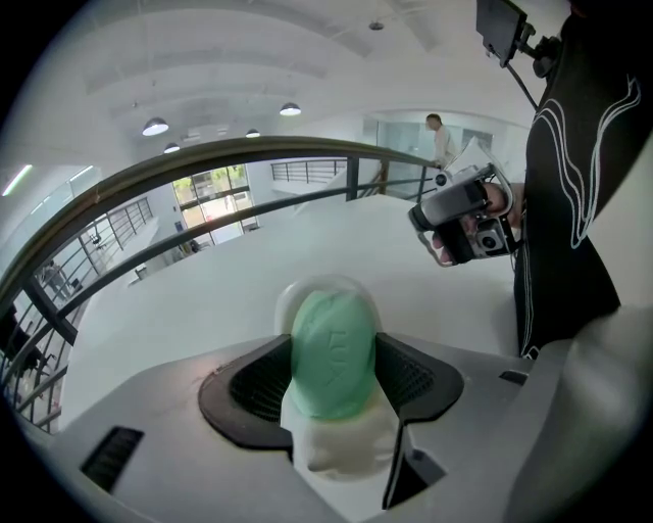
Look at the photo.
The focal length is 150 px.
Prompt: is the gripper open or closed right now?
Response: partly open, around a green object

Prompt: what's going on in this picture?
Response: a gripper with black fingers holds a green, soap-like oval in a bright white indoor space with a curved railing, while someone on the right holds another device.

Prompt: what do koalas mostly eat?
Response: koalas mostly eat eucalyptus leaves.

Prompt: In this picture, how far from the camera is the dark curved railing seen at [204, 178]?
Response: 496.9 centimeters

